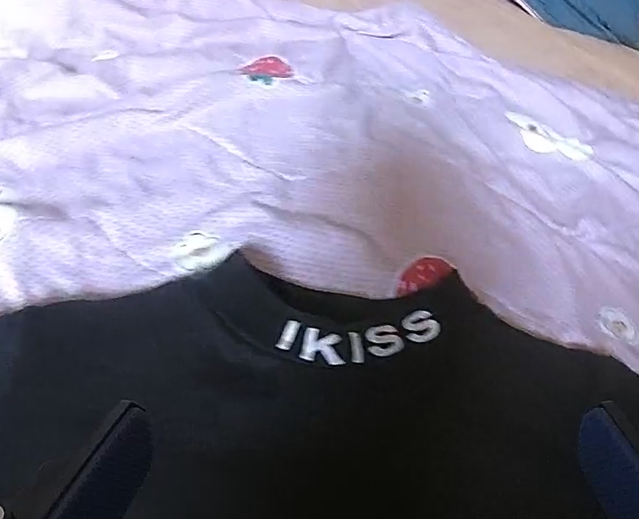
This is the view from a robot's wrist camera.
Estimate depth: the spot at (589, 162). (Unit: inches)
About 17.8 in
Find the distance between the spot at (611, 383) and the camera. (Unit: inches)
About 11.3 in
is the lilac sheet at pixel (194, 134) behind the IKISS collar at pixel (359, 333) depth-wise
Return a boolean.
True
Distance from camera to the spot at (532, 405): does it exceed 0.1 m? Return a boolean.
True
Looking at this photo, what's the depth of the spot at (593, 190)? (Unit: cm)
About 43.0 cm
